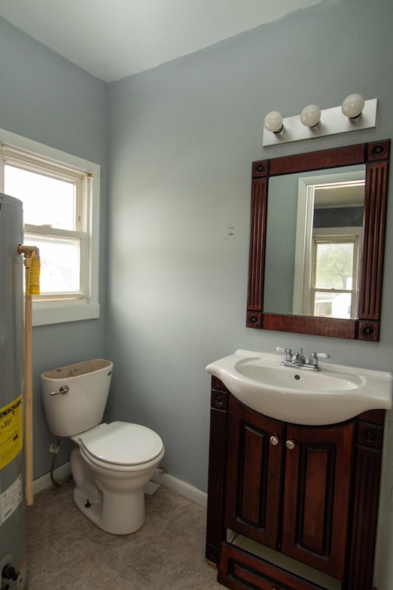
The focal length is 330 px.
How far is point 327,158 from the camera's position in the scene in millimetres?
1521

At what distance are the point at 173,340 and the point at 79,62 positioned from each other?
1.75m

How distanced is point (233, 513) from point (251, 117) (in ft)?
6.05

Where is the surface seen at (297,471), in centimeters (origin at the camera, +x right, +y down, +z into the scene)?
(37, 66, 126)

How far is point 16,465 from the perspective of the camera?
46.4 inches

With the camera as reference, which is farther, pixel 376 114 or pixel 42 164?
pixel 42 164

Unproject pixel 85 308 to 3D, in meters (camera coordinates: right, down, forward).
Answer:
(-0.72, 0.09, 2.13)

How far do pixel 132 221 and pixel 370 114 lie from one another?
1.36m

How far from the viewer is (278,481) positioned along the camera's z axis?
1.29 meters

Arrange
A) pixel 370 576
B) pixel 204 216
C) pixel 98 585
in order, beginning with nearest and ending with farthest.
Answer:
pixel 370 576 < pixel 98 585 < pixel 204 216

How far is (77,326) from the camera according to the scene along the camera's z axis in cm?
210

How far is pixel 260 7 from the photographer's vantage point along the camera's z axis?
5.15 feet

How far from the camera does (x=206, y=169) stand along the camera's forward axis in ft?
6.06

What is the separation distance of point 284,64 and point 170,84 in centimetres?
67

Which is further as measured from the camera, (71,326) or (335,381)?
(71,326)

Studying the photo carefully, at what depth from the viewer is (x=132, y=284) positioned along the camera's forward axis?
2157 millimetres

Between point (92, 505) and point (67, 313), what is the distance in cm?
107

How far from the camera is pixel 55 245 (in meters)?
2.04

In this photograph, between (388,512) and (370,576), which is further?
(388,512)

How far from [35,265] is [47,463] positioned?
1346 mm

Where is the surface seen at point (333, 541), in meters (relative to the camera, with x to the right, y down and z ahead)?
(0.48, 0.87, 1.19)

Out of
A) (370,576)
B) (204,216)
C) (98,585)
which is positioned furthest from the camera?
(204,216)

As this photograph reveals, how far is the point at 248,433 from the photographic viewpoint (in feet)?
4.47
